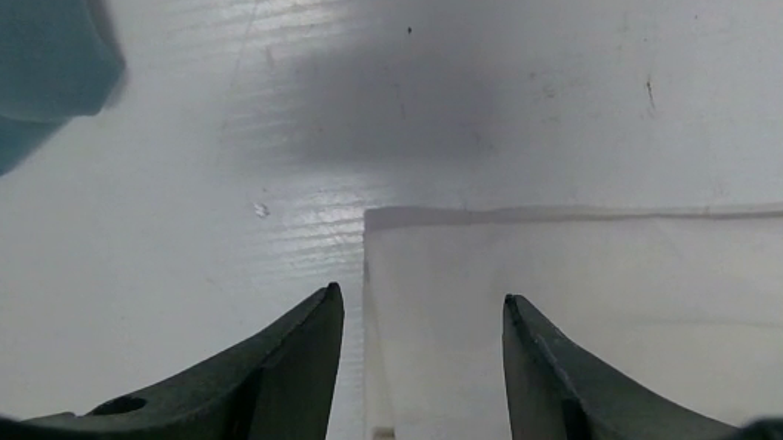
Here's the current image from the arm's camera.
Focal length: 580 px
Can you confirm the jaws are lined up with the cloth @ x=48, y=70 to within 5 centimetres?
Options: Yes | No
No
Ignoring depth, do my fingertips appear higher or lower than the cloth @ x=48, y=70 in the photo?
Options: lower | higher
lower
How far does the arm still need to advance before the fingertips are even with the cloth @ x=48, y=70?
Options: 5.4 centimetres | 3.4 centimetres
5.4 centimetres
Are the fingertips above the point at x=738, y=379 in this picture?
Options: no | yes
yes
